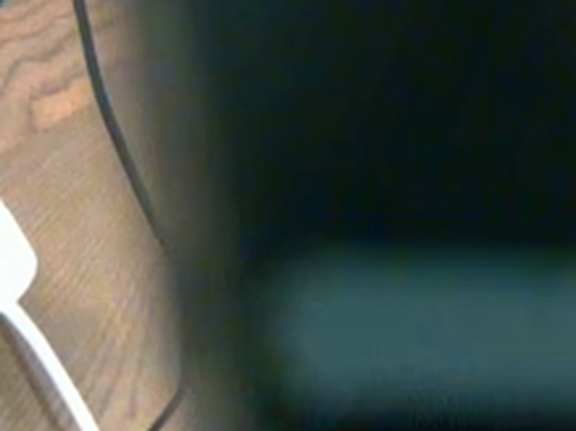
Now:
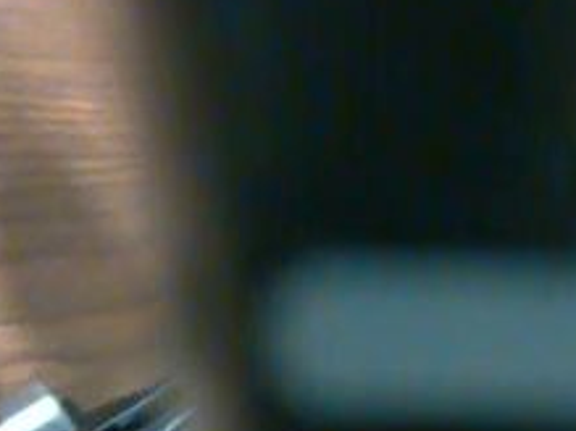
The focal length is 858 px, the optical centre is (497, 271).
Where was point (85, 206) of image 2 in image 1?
out of view
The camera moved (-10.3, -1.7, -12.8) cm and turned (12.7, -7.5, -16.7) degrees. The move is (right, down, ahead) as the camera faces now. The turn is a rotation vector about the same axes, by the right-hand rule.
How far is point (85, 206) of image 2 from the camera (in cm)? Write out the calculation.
Same point in image 1: out of view, so can't triangulate
Depth by eye ~ 36.0 cm
